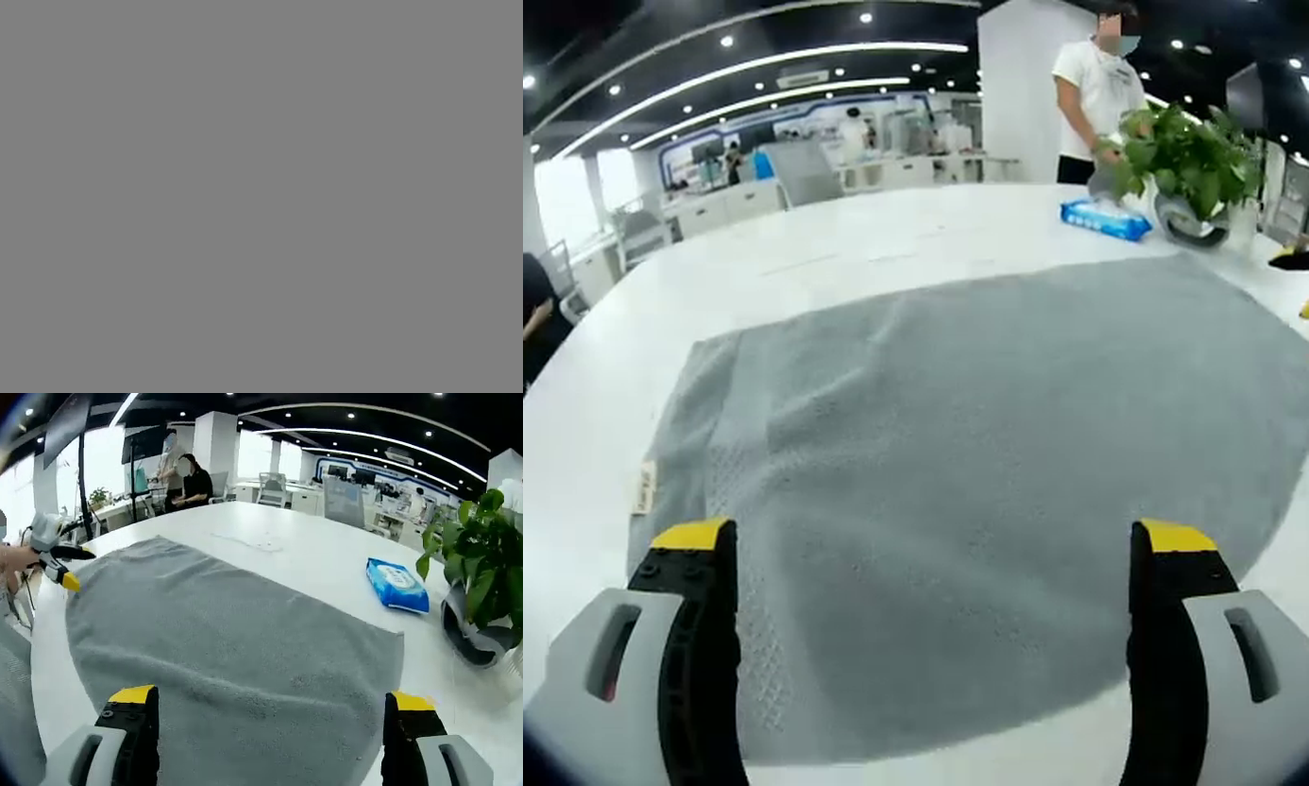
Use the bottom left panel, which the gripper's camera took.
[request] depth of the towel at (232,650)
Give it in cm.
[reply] It's 21.9 cm away.
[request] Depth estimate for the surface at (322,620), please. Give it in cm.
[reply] Its depth is about 27.3 cm.
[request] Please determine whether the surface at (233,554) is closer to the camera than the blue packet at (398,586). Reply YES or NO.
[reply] NO
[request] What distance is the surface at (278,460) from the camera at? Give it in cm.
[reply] Close to 527.7 cm.
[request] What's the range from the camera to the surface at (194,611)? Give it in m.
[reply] Estimated at 0.274 m.
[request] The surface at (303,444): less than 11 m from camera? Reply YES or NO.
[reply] YES
